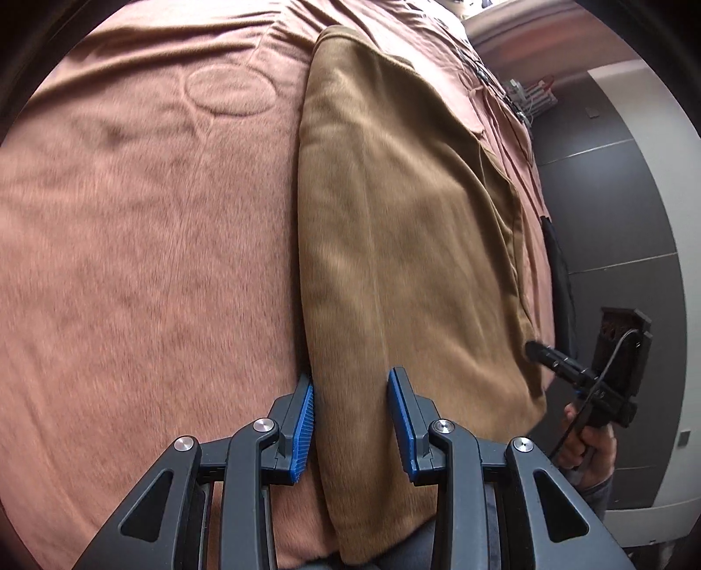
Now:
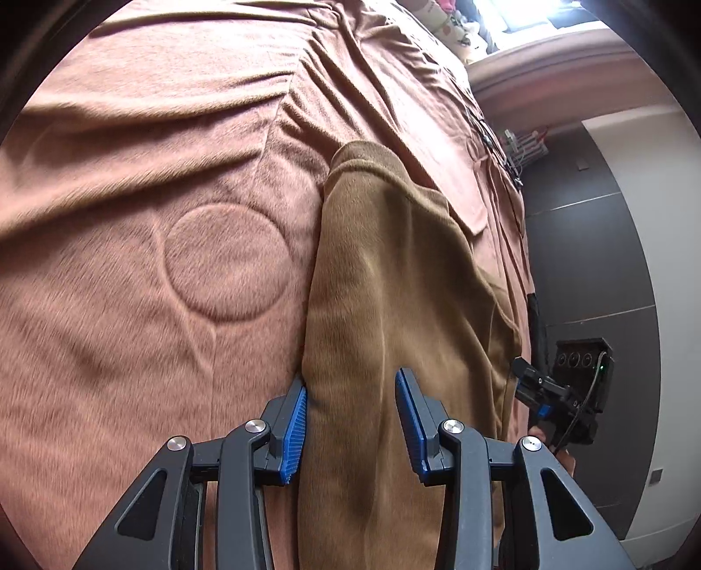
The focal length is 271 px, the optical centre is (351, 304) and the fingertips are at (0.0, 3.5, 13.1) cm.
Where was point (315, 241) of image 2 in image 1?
[297, 88]
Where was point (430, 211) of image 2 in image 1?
[395, 64]
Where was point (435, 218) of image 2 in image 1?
[401, 69]
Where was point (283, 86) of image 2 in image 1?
[272, 18]
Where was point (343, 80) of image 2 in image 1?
[323, 16]
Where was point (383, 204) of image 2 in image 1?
[353, 56]
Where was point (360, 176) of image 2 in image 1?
[334, 41]
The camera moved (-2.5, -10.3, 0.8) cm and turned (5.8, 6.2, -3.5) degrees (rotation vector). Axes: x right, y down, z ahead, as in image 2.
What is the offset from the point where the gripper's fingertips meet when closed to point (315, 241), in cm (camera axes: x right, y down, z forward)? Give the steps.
Same point in image 1: (297, 88)
Lens distortion: too large to triangulate
Depth by eye: about 14.2 cm
Right of the camera = (x - centre x) * depth / focal length = (315 - 351) * 14.2 / 271 = -1.9 cm
Down from the camera = (y - centre y) * depth / focal length = (241 - 304) * 14.2 / 271 = -3.3 cm
From the fingertips = (right, down, depth) - fingertips = (-1.9, -3.3, 14.2) - (0.0, 3.5, 13.1) = (-1.9, -6.8, 1.1) cm
Between the fingers? no
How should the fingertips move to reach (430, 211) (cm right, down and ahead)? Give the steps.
Same point in image 1: (395, 64)
Lens distortion: too large to triangulate
Depth by eye: about 14.1 cm
Right of the camera: about 4.5 cm
Down from the camera: about -5.2 cm
From the fingertips = (right, down, depth) - fingertips = (4.5, -5.2, 14.1) - (0.0, 3.5, 13.1) = (4.5, -8.7, 1.0) cm
Between the fingers? no
